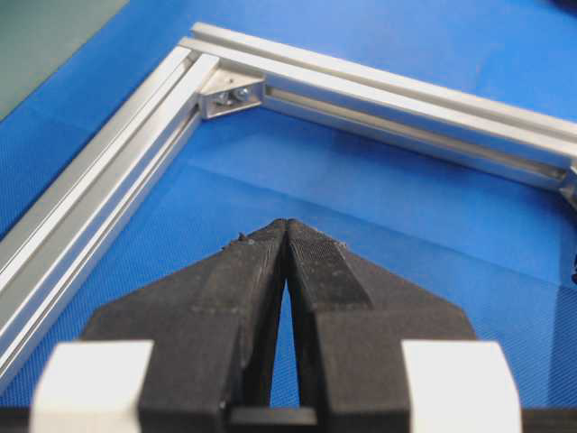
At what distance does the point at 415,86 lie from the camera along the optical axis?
1.169 ft

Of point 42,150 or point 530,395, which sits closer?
point 530,395

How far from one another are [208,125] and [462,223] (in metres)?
0.165

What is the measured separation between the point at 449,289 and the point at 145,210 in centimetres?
16.5

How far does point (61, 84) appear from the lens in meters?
0.387

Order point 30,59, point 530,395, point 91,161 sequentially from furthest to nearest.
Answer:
point 30,59 > point 91,161 > point 530,395

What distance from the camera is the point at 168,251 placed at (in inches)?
11.60

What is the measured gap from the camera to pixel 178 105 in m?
0.344

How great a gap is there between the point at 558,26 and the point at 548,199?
0.681 ft

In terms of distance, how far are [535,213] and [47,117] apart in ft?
0.989

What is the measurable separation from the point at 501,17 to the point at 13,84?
37.9 centimetres

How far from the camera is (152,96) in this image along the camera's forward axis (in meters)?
0.354

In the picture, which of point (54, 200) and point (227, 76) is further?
point (227, 76)

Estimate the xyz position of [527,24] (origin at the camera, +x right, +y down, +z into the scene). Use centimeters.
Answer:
(20.3, -15.3, 46.4)

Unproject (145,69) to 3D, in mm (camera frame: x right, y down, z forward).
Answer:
(-93, -100, 400)

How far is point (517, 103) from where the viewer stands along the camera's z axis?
0.393 m

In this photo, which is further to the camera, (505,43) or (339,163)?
(505,43)

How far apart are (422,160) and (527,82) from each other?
0.125 metres

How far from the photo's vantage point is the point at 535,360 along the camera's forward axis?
261mm

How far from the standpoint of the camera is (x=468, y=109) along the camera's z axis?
34.7 centimetres

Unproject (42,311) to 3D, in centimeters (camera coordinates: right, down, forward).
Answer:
(-10.6, 4.4, 25.7)

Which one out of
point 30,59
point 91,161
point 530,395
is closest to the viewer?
point 530,395

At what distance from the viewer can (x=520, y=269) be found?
29.7 centimetres
